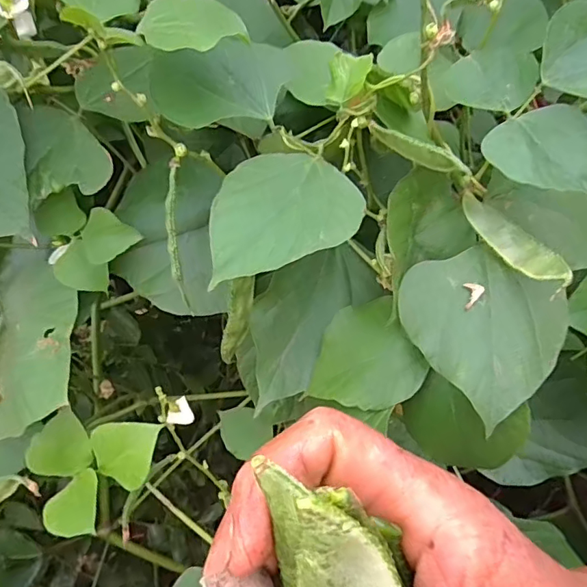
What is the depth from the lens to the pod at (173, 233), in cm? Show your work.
Edges: (173, 157), (182, 302)
Physical size across the line of sight ≈ 6.4 cm
Size in the image = √((182 − 173)² + (302 − 157)²) = 145 px
Focal length ≈ 510 px
Distance from the camera = focal length × physical size / size in the image = 510 × 6.4 / 145 = 22.5 cm
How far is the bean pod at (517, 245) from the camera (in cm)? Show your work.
Edges: (461, 201), (570, 282)
Physical size across the line of sight ≈ 6.2 cm
Size in the image = √((570 − 461)² + (282 − 201)²) = 136 px
Distance from the camera = focal length × physical size / size in the image = 510 × 6.2 / 136 = 23.2 cm
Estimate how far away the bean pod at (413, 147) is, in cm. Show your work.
Edges: (370, 132), (469, 171)
Physical size across the line of sight ≈ 4.5 cm
Size in the image = √((469 − 370)² + (171 − 132)²) = 106 px
Distance from the camera = focal length × physical size / size in the image = 510 × 4.5 / 106 = 21.7 cm
